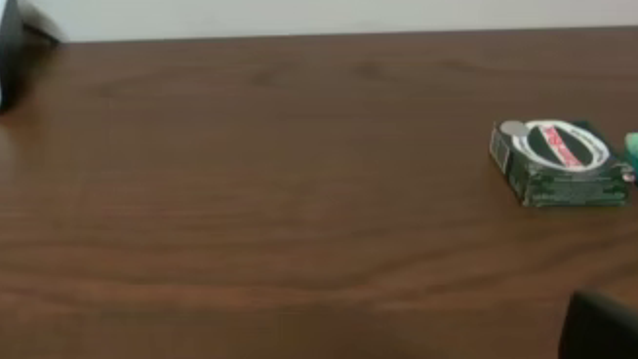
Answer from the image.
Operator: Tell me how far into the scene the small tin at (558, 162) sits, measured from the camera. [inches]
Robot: 15.8 in
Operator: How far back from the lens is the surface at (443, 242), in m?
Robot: 0.374 m
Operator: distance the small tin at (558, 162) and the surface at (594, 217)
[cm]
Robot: 3.6 cm
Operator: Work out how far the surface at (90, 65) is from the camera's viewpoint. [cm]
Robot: 55.1 cm
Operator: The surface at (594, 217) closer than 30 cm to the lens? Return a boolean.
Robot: false
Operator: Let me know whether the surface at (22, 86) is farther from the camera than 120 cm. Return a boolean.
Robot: false
